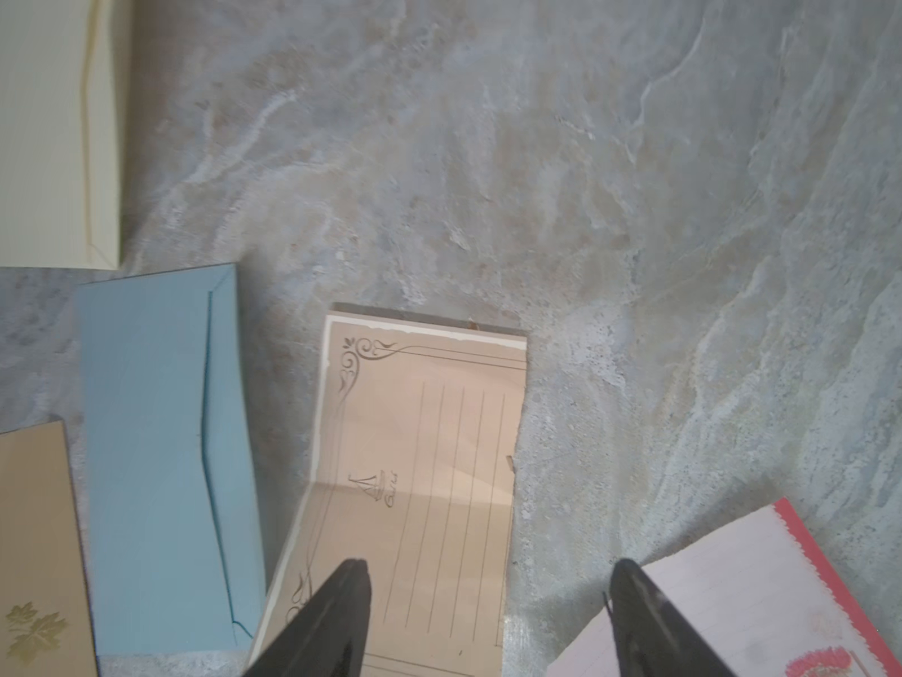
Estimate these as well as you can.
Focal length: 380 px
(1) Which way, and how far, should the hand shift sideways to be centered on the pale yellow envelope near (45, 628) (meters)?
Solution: It comes to 0.283 m to the left.
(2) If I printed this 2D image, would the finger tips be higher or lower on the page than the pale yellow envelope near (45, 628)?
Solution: In the 2D image, the finger tips appear higher than the pale yellow envelope near (45, 628).
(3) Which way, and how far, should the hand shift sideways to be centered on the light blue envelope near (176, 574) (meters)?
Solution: It comes to 0.194 m to the left.
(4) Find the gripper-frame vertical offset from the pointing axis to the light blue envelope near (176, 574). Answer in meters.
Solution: Shift 0.129 m down.
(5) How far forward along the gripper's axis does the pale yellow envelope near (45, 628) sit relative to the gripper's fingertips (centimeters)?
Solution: 7.9 cm forward.
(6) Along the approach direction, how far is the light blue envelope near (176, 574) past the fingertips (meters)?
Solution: About 0.091 m.
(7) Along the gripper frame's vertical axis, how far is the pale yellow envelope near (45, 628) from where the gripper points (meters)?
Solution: The gripper should go 0.163 m down.
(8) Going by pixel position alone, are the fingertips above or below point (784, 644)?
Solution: The fingertips appear above point (784, 644) in the photo.
